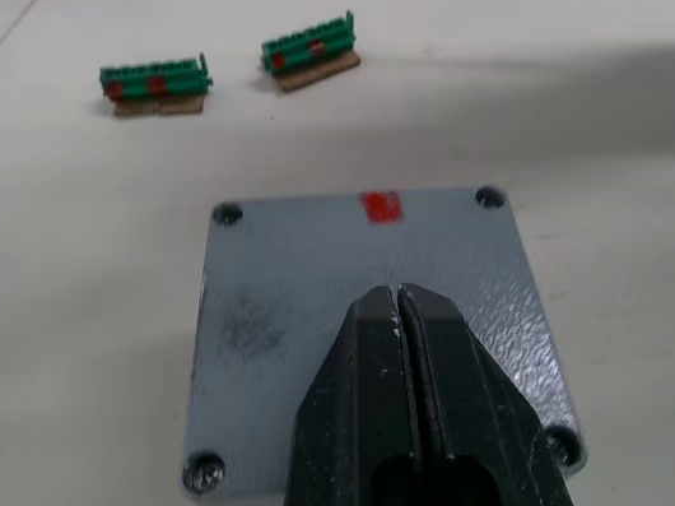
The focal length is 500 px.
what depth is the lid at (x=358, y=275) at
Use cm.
Its depth is about 11.1 centimeters.

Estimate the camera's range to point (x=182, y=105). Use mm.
Maybe 225 millimeters.

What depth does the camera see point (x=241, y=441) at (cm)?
It's roughly 9.0 centimeters from the lens.

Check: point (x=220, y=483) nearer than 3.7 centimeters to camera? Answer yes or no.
no

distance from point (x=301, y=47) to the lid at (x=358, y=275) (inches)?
They're about 6.1 inches apart.

